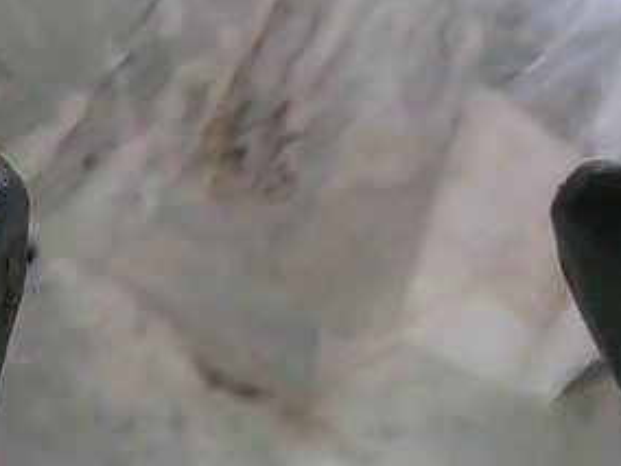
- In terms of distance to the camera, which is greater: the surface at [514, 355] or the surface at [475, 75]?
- the surface at [475, 75]
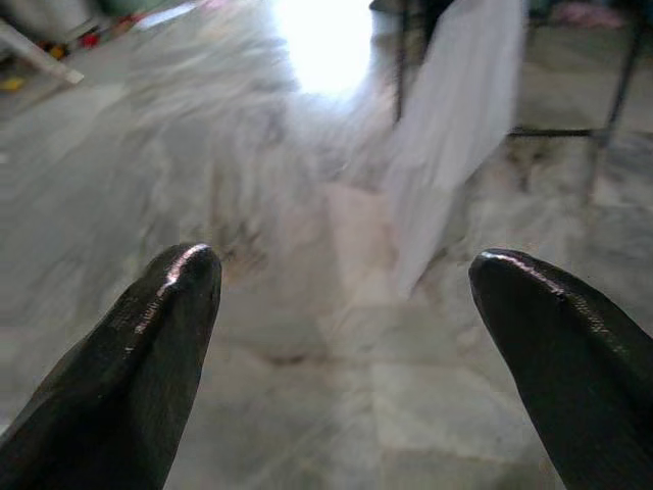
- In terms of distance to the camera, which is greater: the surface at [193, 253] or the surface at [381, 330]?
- the surface at [381, 330]
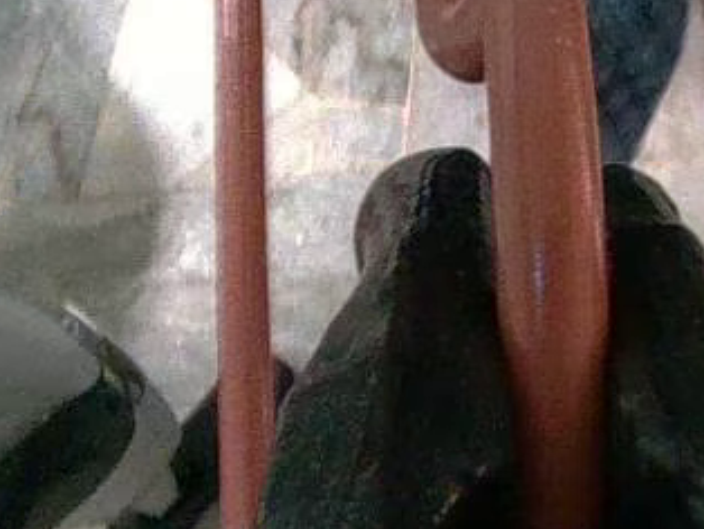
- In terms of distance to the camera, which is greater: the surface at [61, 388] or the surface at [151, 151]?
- the surface at [151, 151]
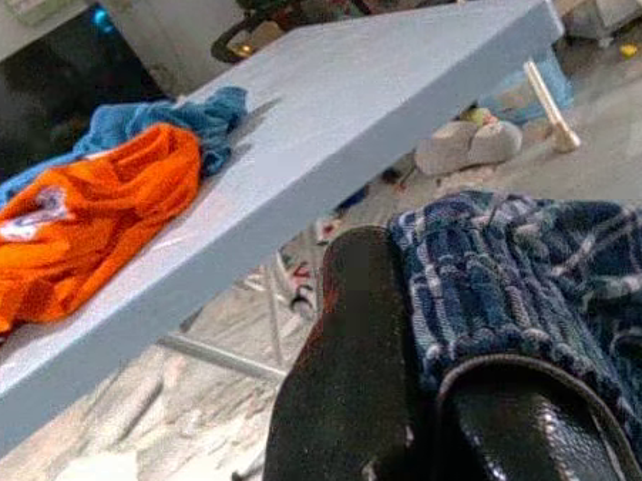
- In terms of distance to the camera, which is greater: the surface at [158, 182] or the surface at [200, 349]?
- the surface at [200, 349]
